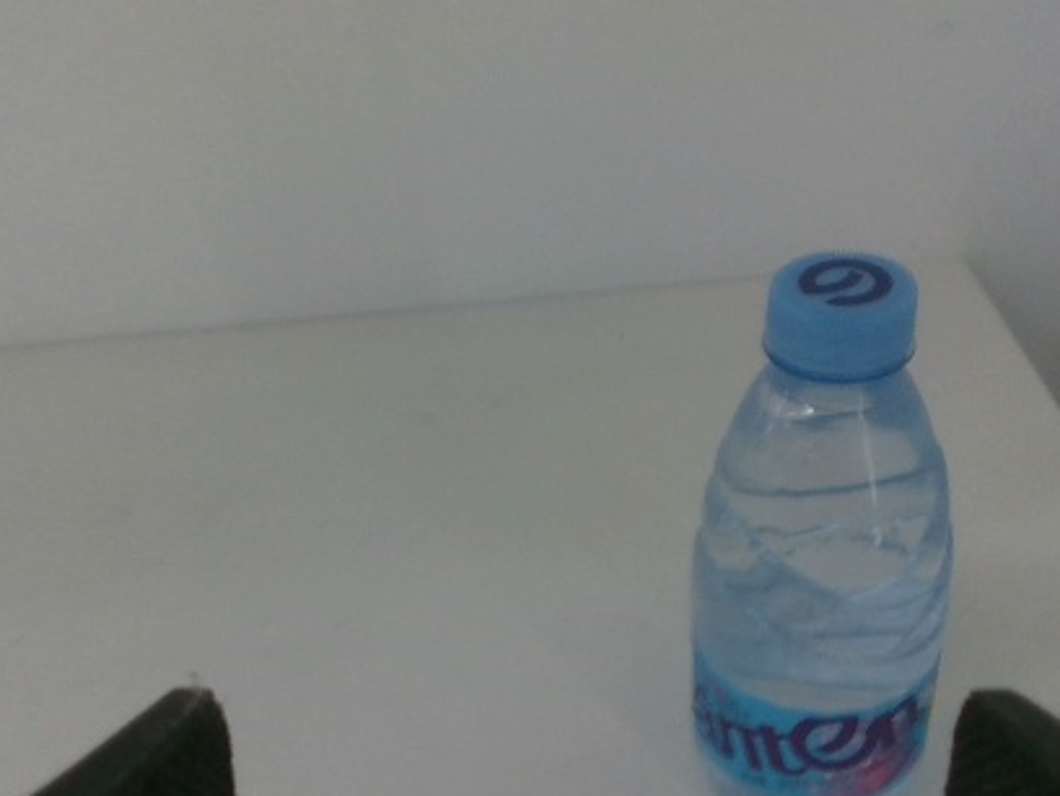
> Which would take more wrapping paper to cover completely, the blue cap seen at (841, 338) or the bottle seen at (822, 545)?
[A] the bottle
[B] the blue cap
[A]
> Would a sleeve tailored to the bottle seen at (822, 545) be too loose on the blue cap seen at (841, 338)?
[A] no
[B] yes
[B]
